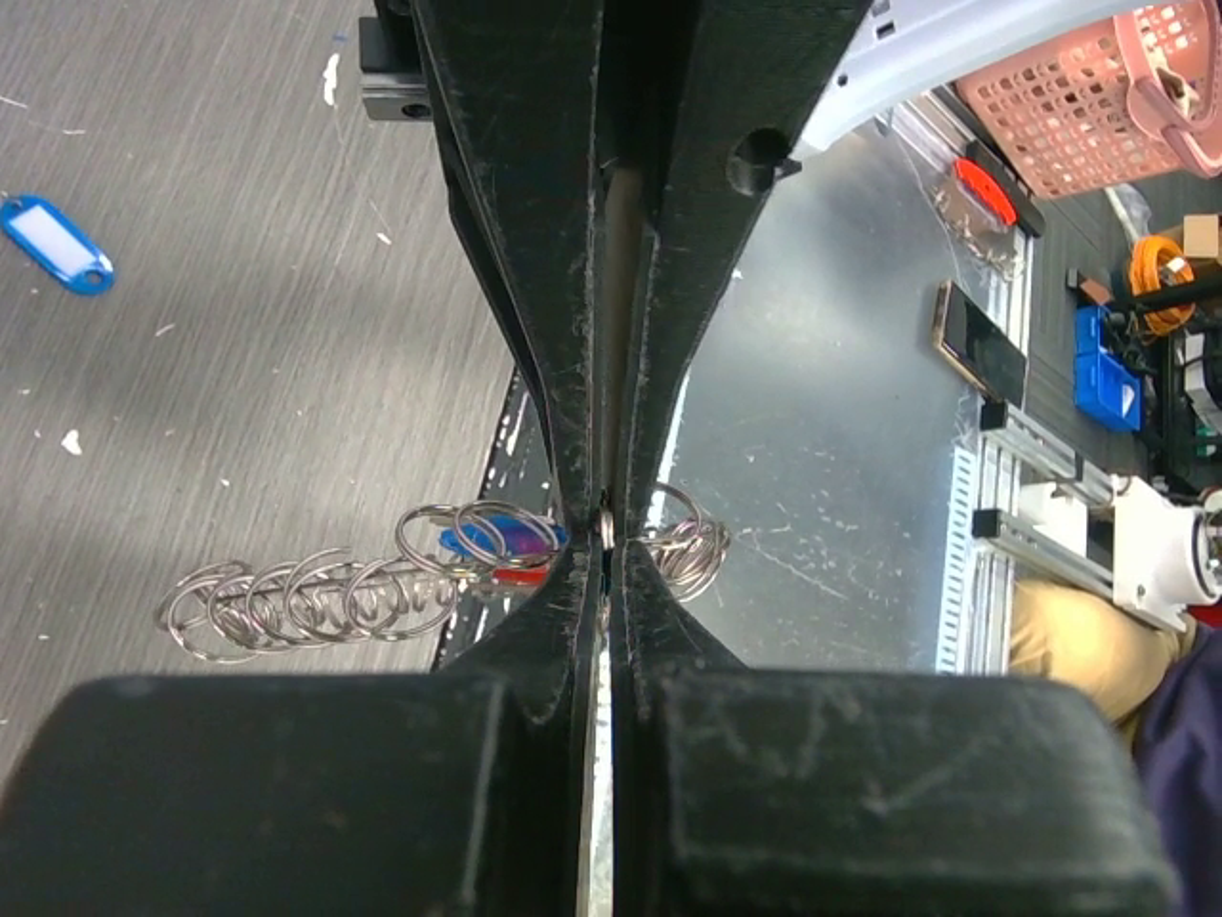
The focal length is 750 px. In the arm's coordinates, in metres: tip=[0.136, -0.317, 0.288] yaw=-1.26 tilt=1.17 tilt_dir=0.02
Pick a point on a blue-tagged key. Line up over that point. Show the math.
Blue-tagged key: at (31, 220)
Spot straight below the gripper: (296, 581)
Gap right in the image ≈ -0.126 m
Gap up in the image ≈ 0.151 m
Image right, in the arm's axes = (cos(yaw), sin(yaw)) = (cos(-1.26), sin(-1.26)) = (0.306, -0.952)
Image up, in the arm's axes = (-sin(yaw), cos(yaw)) = (0.952, 0.306)
Move = gap right · image right + gap up · image up = -0.126 · (0.306, -0.952) + 0.151 · (0.952, 0.306) = (0.105, 0.166) m
Target = tip + move = (0.136, -0.317) + (0.105, 0.166) = (0.241, -0.151) m
Length of the move = √(0.105² + 0.166²) = 0.196 m
Lined up to begin with (within 0.02 m)? 0.196 ≥ 0.02, so no
